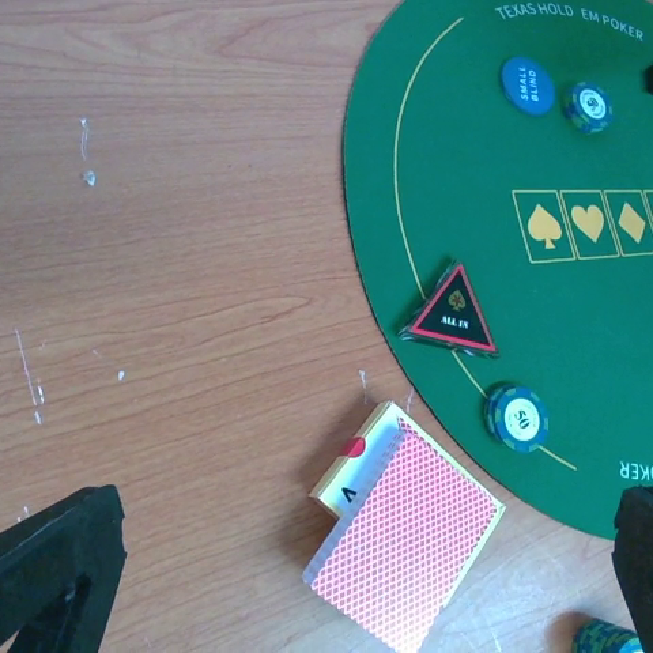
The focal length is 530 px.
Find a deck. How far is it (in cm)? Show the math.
Position in the image: (410, 542)
Opposite edges: (336, 609), (449, 457)
Apparent span = sqrt((449 - 336)^2 + (609 - 457)^2) = 189 px
Actual span ≈ 9.2 cm
Distance from the camera = focal length * actual span / apparent span = 530 * 9.2 / 189 = 25.8 cm
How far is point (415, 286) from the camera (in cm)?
33.4
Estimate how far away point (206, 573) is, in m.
0.255
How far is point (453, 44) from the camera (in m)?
0.395
